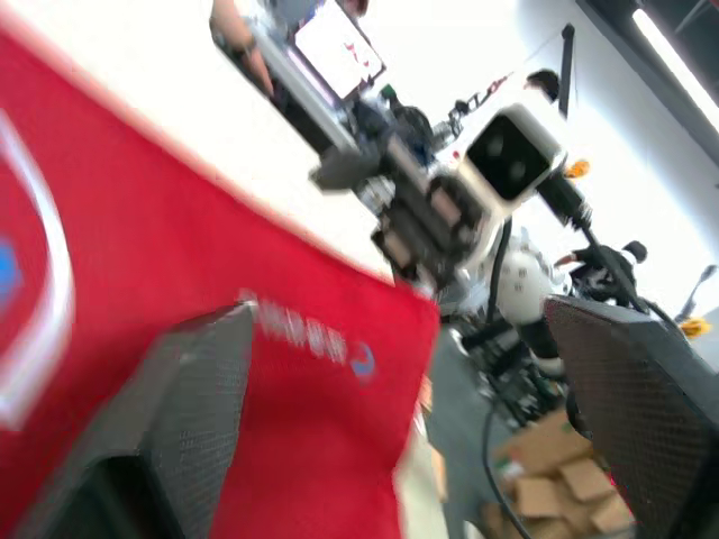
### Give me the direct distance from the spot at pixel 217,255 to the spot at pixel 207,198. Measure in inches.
0.7

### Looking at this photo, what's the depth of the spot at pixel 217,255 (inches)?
4.6

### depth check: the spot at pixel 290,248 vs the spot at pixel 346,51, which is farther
spot at pixel 346,51

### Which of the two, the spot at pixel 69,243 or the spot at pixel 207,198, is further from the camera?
spot at pixel 207,198

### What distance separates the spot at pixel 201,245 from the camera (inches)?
4.5

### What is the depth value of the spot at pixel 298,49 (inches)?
49.0

